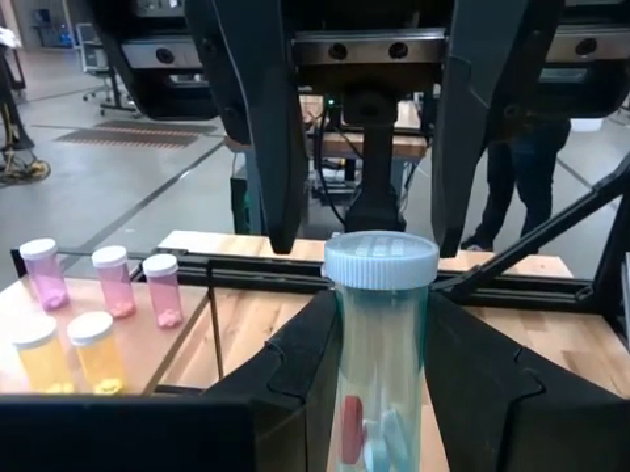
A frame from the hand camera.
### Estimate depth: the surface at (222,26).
Around 11.5 centimeters.

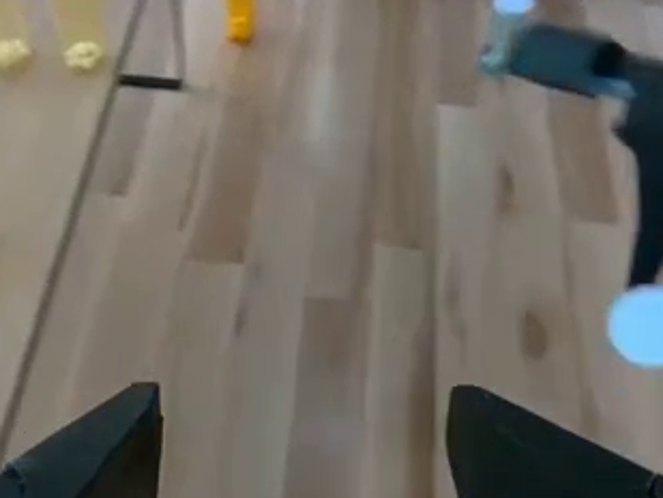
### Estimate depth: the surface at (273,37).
Around 59.0 centimeters.

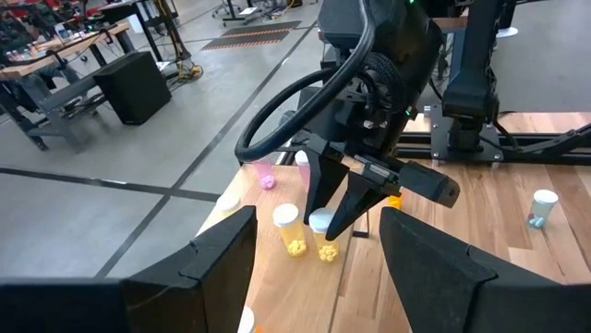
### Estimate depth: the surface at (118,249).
Around 174.1 centimeters.

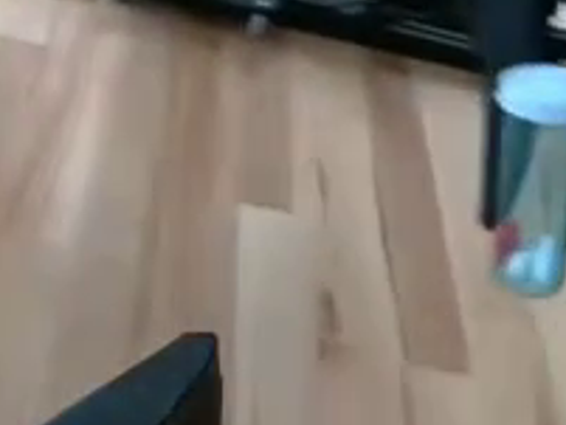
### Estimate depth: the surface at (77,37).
Around 59.9 centimeters.

